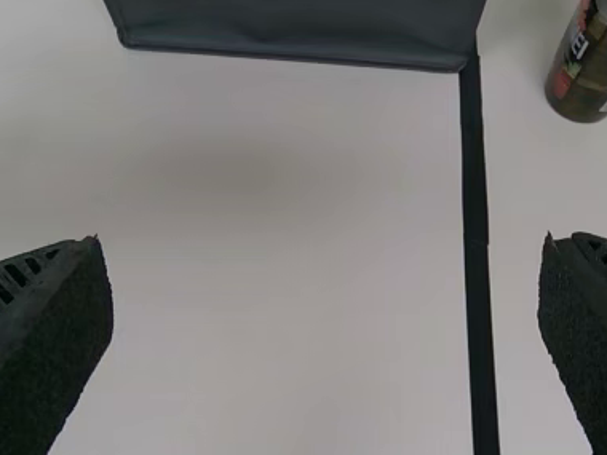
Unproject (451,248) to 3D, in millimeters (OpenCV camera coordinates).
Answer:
(111, 15, 462)

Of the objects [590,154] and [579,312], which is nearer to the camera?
[579,312]

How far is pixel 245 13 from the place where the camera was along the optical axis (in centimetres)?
50.1

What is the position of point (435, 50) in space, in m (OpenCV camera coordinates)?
(0.111, -0.149, 0.515)

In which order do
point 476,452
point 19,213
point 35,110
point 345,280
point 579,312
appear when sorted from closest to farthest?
point 579,312 → point 476,452 → point 345,280 → point 19,213 → point 35,110

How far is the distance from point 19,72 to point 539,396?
0.48m

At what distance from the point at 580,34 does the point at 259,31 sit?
25.3 centimetres

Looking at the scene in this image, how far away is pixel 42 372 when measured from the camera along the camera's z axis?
9.3 centimetres

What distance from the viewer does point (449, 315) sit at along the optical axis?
44.1cm

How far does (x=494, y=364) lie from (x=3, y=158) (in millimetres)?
397

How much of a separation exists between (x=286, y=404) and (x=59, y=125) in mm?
284

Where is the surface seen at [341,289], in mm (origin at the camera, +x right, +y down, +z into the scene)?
(28, 44, 451)

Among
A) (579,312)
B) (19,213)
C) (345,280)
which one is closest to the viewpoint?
(579,312)

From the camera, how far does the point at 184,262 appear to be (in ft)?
1.52

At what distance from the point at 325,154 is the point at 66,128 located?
0.674 ft

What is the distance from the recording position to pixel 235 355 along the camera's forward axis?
0.43 metres

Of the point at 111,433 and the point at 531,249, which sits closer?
the point at 111,433

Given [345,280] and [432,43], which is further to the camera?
[432,43]

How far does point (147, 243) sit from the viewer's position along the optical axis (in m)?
0.47

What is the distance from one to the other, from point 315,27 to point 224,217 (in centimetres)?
17.2

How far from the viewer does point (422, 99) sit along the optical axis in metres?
0.52

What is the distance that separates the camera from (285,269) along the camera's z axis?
0.46 meters

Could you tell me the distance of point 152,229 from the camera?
47.6cm
